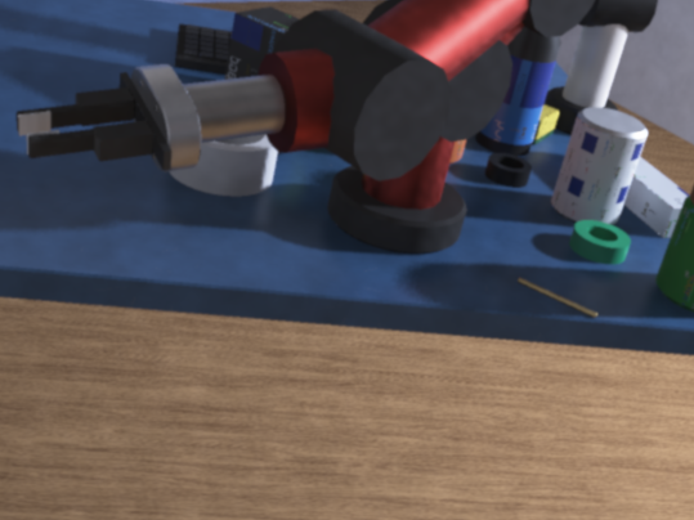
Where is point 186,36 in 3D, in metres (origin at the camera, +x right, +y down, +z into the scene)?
(-0.202, -0.280, 1.461)

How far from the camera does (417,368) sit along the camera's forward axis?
2.478m

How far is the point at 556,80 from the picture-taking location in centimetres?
166.0

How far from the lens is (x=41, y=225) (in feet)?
3.313

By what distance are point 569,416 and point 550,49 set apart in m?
1.276

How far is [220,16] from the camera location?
161.6 centimetres

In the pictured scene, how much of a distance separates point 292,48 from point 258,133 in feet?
0.257

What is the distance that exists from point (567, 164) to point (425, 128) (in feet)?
1.154

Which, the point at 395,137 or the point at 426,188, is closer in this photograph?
the point at 395,137

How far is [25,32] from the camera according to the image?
141.1 cm

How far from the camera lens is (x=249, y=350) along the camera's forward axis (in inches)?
94.99

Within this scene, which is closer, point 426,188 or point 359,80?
point 359,80

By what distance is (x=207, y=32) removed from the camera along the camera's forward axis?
1.491 meters

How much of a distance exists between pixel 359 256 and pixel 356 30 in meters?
0.243

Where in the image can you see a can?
(599, 165)

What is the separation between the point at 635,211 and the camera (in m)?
1.287

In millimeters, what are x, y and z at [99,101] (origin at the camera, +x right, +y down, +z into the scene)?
(-180, -116, 850)
